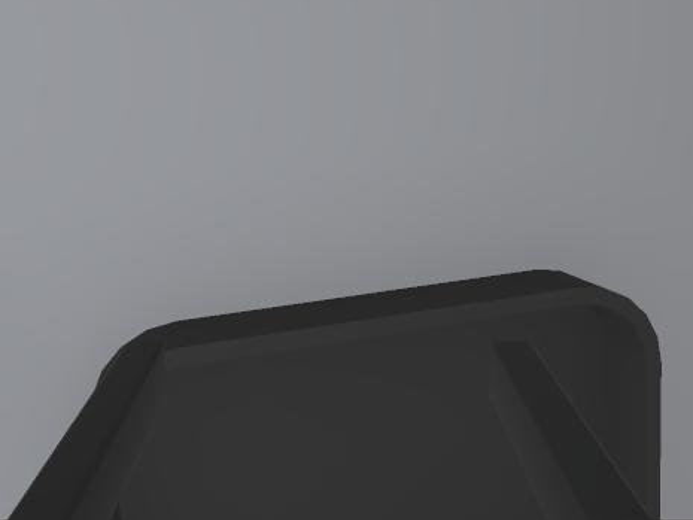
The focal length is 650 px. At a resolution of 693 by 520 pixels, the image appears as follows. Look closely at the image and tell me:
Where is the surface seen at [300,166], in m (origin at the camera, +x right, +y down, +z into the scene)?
(-0.012, -0.025, 0.173)

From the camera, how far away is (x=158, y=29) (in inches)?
6.20

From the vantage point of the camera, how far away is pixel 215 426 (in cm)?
17.9

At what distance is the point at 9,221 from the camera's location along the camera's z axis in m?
0.158

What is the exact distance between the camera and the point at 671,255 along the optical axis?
0.683 ft

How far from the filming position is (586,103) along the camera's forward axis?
0.625 ft

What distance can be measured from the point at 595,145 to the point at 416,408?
0.093m

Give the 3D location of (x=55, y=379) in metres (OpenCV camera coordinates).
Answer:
(-0.076, 0.031, 0.169)

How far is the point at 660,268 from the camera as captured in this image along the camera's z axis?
0.683 ft

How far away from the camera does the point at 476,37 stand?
178 mm

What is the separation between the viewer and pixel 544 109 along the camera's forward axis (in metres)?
0.187
